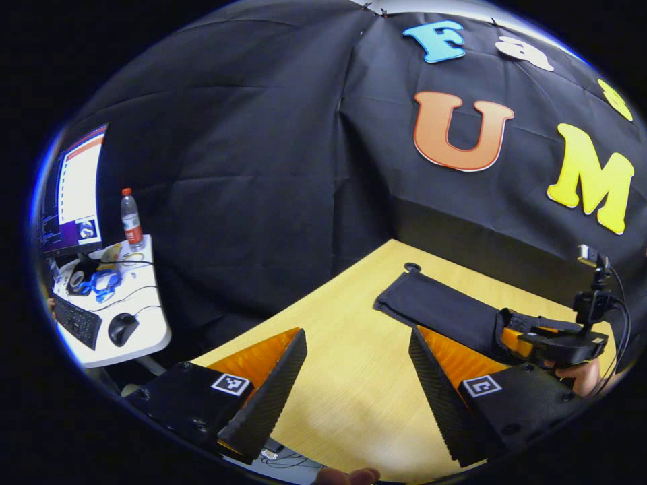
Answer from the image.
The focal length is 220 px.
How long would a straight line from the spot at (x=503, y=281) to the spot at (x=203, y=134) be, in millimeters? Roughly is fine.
about 1044 millimeters

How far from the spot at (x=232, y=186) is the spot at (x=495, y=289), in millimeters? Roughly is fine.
about 871 millimeters

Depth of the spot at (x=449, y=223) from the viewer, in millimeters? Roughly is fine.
about 558 millimeters

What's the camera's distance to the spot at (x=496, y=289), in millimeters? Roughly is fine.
about 470 millimeters

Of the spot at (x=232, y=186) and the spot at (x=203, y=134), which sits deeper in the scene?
the spot at (x=232, y=186)

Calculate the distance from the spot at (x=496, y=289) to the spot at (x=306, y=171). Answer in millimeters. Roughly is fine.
about 745 millimeters

